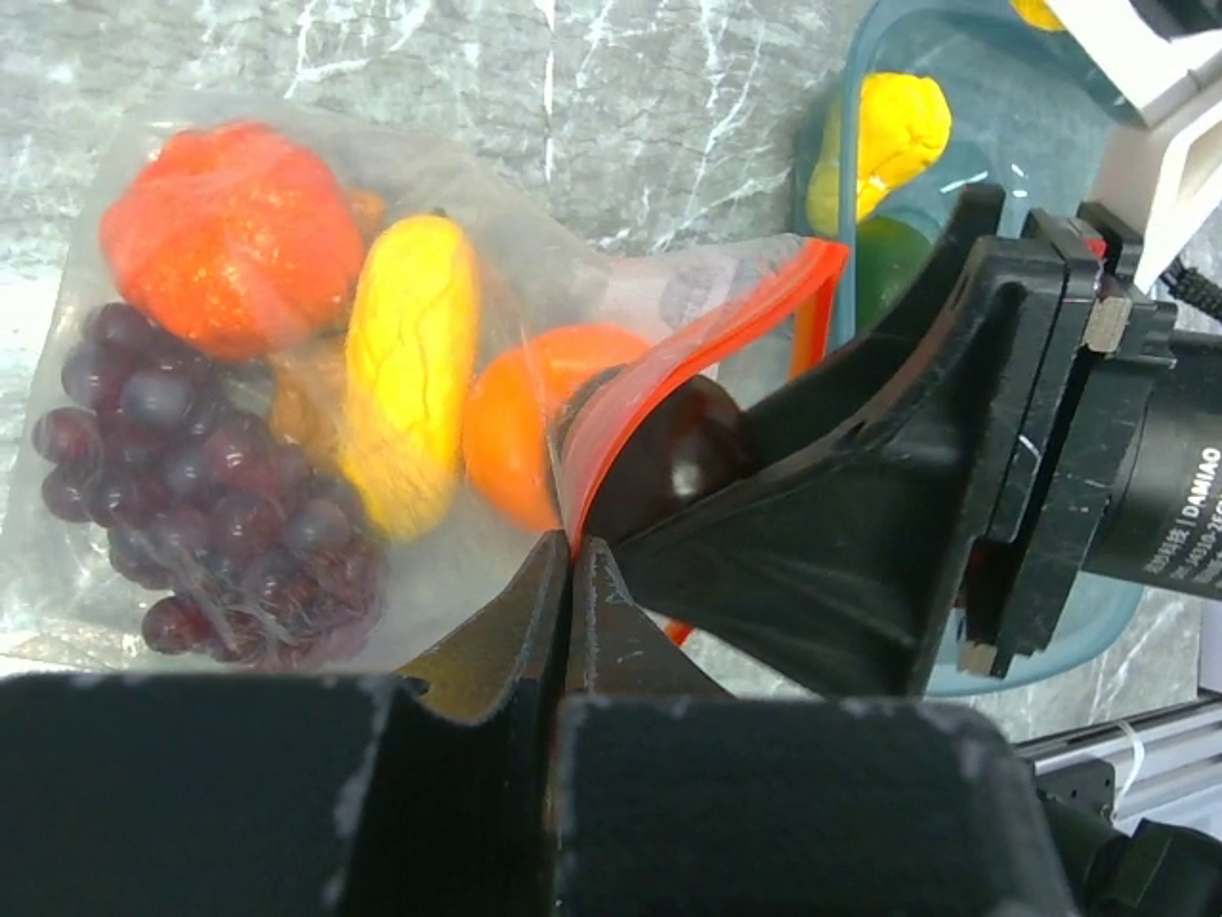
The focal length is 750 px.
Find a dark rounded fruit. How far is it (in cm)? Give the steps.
Location: (65, 430)
Opposite edges: (66, 407), (66, 461)
Apparent span = 461 - 407 = 54 px
Physical span ≈ 1.8 cm
Depth = focal length · physical span / apparent span = 750 · 1.8 / 54 = 25.0 cm
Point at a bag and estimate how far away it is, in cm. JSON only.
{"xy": [325, 342], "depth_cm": 25.9}
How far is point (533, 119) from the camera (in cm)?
35.2
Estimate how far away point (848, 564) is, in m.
0.159
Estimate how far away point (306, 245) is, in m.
0.243
